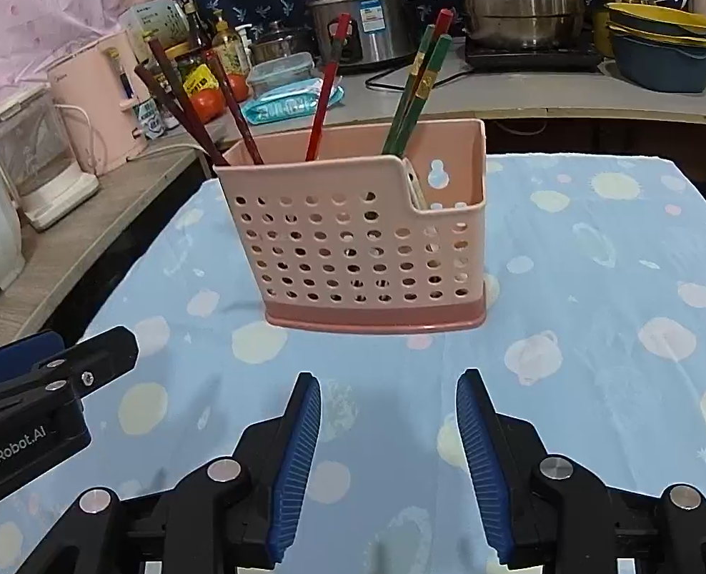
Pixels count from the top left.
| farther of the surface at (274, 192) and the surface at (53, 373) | The surface at (274, 192) |
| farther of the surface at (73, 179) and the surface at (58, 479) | The surface at (73, 179) |
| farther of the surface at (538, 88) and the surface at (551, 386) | The surface at (538, 88) |
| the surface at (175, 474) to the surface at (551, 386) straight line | 27.1 cm |
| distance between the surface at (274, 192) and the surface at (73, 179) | 57.5 cm |
